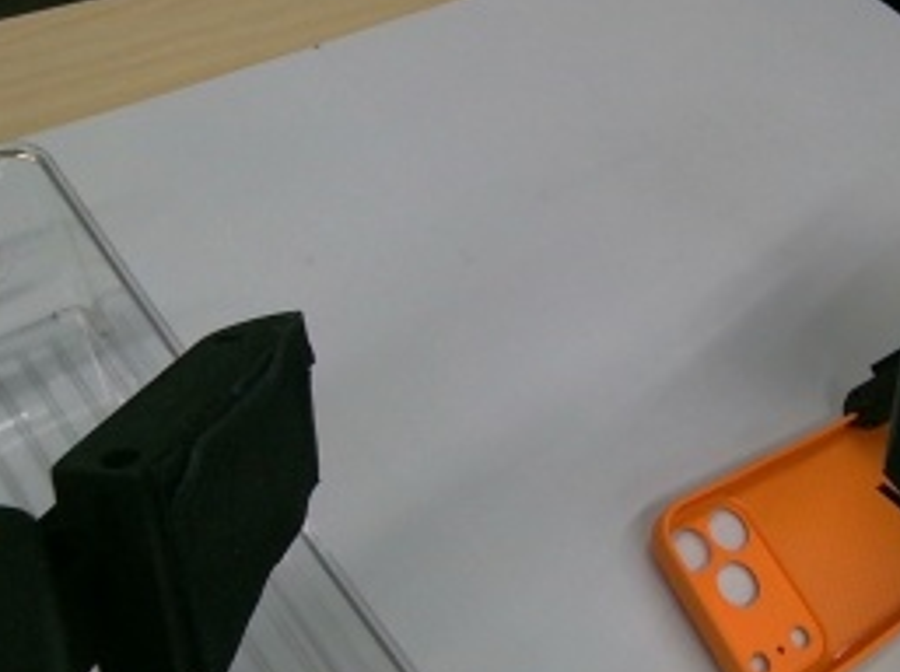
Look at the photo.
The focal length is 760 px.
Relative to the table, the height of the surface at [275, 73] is 0.00 m.
